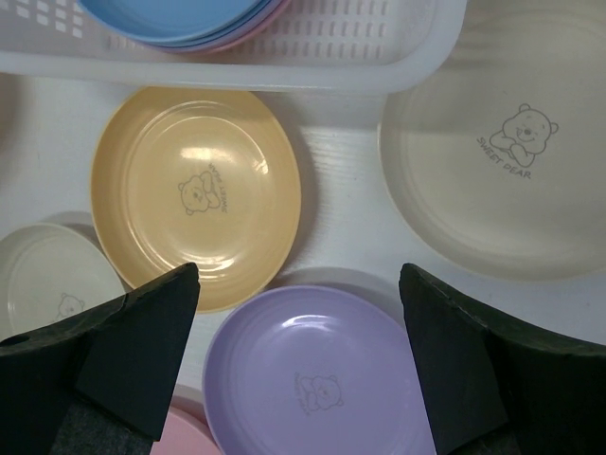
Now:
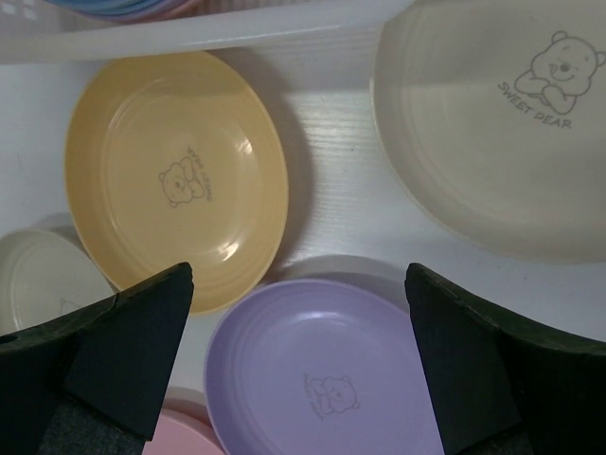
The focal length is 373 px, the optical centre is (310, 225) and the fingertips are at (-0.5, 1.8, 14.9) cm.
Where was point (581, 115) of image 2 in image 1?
[538, 169]
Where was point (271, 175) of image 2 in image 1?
[284, 194]
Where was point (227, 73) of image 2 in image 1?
[255, 103]
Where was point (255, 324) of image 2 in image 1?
[255, 325]
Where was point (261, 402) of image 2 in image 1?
[254, 400]
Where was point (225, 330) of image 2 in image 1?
[228, 330]
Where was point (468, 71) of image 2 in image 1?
[454, 125]
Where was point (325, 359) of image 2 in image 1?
[316, 359]
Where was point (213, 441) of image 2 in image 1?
[209, 437]
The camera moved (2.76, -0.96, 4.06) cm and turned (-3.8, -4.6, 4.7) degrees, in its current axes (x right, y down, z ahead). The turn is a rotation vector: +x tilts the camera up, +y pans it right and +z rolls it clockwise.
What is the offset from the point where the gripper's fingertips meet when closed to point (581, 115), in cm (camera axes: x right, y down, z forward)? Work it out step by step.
Match in image 1: (538, 169)
Lens distortion: small
Corrected for the turn = (538, 169) rotated by (3.8, 4.6, -4.7) degrees = (578, 118)
Parallax in x = 578 - 581 = -3 px, too small to triangulate
Estimated depth ≈ 20.0 cm
Right of the camera ≈ 14.7 cm
Down from the camera ≈ -6.0 cm
Offset = (right, down, depth) - fingertips = (14.7, -6.0, 20.0) - (-0.5, 1.8, 14.9) = (15.2, -7.8, 5.1) cm
Would closing now pinch that exact spot? no
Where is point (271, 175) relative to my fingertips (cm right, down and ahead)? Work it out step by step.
Match in image 1: (284, 194)
Lens distortion: small
Corrected for the turn = (284, 194) rotated by (3.8, 4.6, -4.7) degrees = (310, 170)
Parallax in x = 310 - 271 = 39 px
Pixels from centre = 310 - 310 = 0 px
Depth = (focal length · move right - pixels from centre · move ahead) / parallax = (373 · 2.76 - 0 · 4.06) / 39 = (1029.48 - 0) / 39 = 1029.48 / 39 = 26.4 cm
Right of the camera = (x - centre x) · depth / focal length = (271 - 310) · 26.4 / 373 = -2.8 cm
Down from the camera = (y - centre y) · depth / focal length = (175 - 225) · 26.4 / 373 = -3.5 cm
Offset = (right, down, depth) - fingertips = (-2.8, -3.5, 26.4) - (-0.5, 1.8, 14.9) = (-2.3, -5.3, 11.5) cm
Would closing now pinch that exact spot? no
